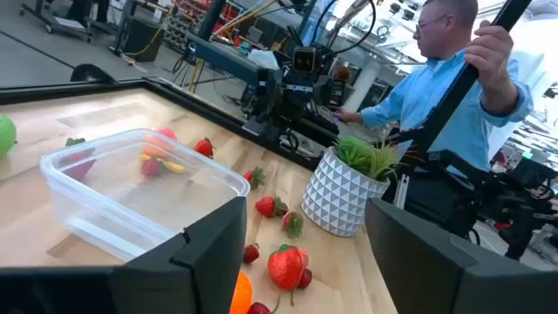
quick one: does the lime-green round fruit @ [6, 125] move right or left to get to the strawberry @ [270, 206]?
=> right
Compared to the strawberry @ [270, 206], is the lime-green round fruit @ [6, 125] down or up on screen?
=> up
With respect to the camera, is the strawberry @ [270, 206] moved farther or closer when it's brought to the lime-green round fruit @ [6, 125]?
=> closer
